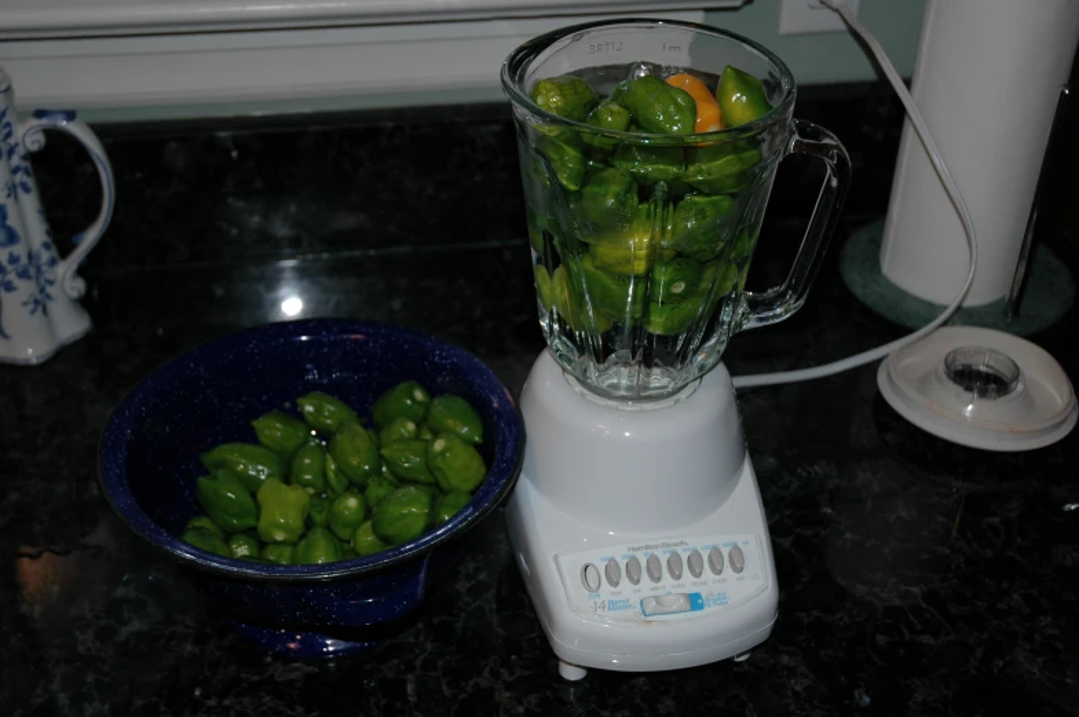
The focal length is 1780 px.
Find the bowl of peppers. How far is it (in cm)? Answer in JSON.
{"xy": [314, 472], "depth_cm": 104.8}
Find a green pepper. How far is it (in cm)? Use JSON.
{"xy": [245, 463], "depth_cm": 104.4}
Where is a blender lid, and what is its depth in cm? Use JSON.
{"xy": [980, 390], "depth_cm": 116.7}
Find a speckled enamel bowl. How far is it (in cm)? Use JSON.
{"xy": [227, 414], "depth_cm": 108.9}
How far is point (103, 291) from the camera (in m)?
1.284
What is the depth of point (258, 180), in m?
1.265
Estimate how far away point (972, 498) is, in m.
1.125
